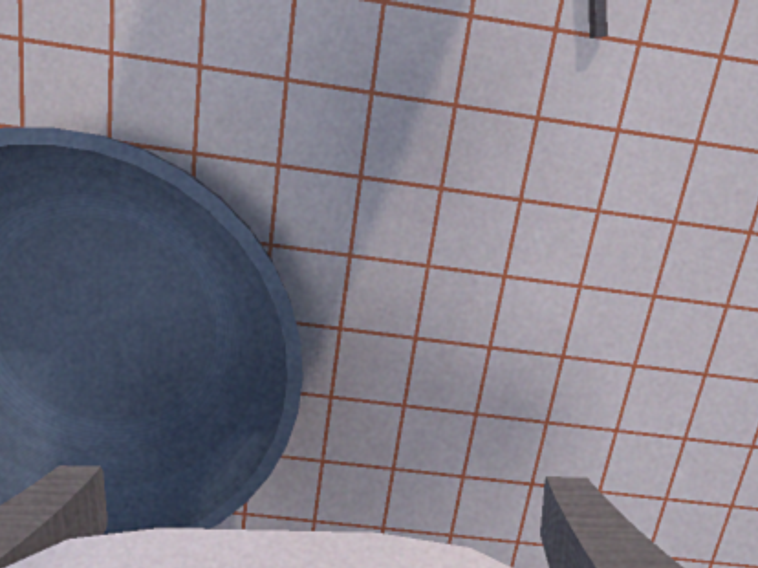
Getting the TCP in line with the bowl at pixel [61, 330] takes 6.2 cm left and 1.3 cm up.
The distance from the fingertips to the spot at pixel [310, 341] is 6.0 cm.
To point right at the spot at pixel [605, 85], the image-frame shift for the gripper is up.
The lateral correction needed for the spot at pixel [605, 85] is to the right.
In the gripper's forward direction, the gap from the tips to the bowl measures 5.3 cm.
